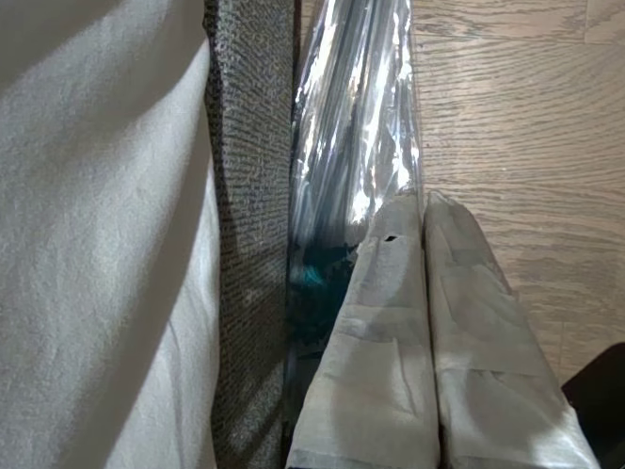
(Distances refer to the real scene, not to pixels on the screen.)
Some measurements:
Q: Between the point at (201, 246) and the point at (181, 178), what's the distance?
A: Approximately 0.036 m.
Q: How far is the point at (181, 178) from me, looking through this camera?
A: Approximately 0.215 m.
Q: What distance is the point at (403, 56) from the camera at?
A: Approximately 0.551 m.
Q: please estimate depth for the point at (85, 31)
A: Approximately 0.154 m.
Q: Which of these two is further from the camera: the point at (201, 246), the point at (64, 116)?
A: The point at (201, 246).
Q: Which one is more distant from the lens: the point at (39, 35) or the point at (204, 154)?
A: The point at (204, 154).
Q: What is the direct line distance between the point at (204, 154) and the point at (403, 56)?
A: Approximately 0.357 m.
